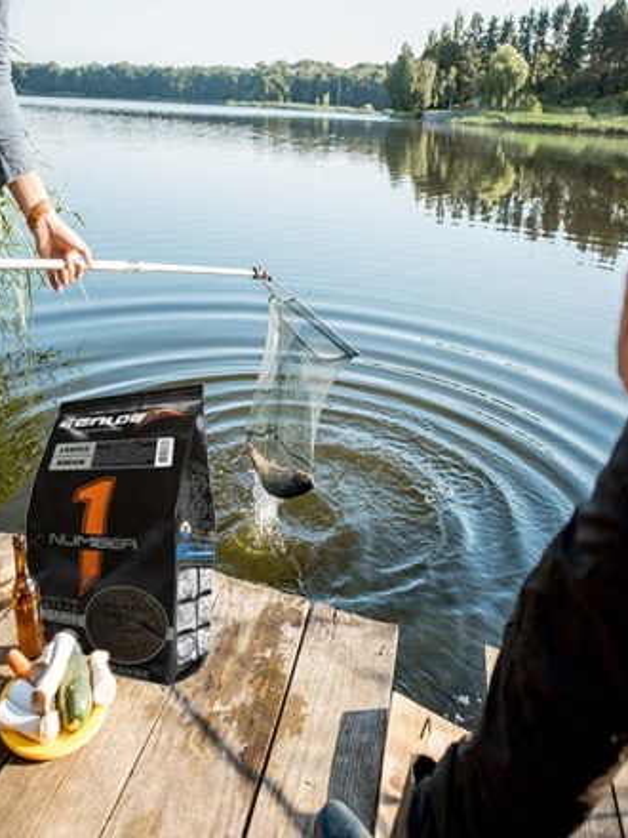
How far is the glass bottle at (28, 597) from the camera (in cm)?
188.3
